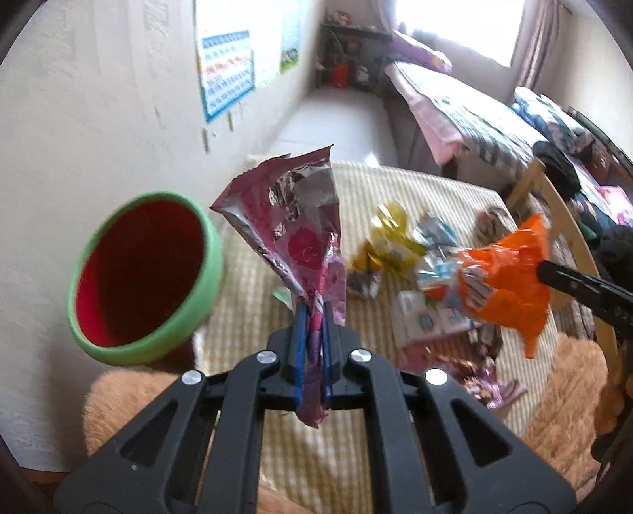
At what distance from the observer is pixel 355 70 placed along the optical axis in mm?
2000

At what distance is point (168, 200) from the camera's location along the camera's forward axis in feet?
0.964

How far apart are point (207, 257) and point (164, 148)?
42.7cm

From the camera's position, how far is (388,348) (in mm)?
234

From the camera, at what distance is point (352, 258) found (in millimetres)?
272

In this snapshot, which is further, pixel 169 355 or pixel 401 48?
pixel 401 48

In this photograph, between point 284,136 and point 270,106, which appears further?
point 284,136

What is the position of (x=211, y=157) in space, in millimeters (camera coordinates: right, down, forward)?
(-345, -302, 714)

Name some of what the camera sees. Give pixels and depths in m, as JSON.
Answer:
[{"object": "pink foil wrapper", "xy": [293, 222], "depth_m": 0.125}, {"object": "orange bag", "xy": [510, 285], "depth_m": 0.117}, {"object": "striped table", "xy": [435, 182], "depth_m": 0.424}, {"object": "bed", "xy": [455, 107], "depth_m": 0.715}, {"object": "green-rimmed red bin", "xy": [146, 277], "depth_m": 0.368}]

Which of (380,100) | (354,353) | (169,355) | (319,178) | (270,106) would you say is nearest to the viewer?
(354,353)

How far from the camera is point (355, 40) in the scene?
1.798 m

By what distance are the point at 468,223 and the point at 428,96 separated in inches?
30.49

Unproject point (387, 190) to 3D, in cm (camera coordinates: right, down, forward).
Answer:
(12.1, -9.8, 39.0)

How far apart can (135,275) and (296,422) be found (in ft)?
1.192

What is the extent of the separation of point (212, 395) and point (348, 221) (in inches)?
11.81

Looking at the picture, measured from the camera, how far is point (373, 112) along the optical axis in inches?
68.63

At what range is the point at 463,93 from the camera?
3.609ft

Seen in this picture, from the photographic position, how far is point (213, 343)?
0.219 meters
